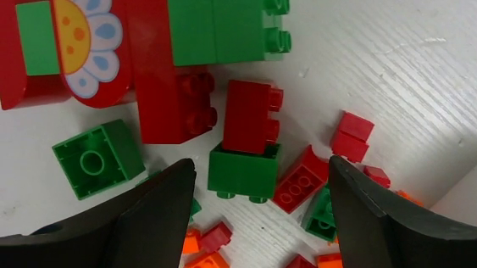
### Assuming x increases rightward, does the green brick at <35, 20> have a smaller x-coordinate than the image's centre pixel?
yes

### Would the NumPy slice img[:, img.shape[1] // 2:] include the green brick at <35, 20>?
no

